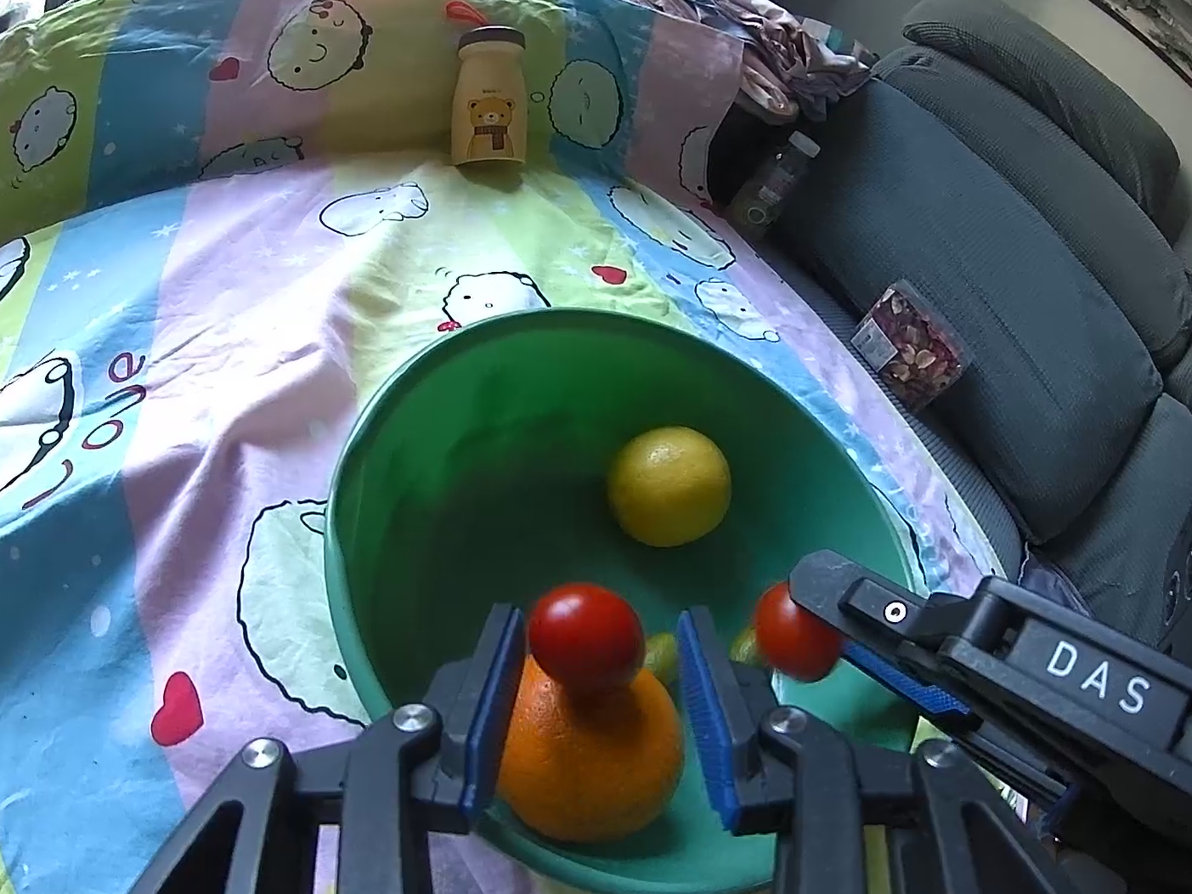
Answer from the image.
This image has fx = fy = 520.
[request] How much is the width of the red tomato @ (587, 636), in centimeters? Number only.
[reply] 2.8
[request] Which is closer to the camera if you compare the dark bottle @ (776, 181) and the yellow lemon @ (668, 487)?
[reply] yellow lemon
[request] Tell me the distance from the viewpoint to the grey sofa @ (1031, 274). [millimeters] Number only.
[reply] 450
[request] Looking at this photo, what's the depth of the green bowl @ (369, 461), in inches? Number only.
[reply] 5.2
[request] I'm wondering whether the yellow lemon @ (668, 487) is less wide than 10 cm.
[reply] yes
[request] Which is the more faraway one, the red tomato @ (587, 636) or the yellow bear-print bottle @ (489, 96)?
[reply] yellow bear-print bottle
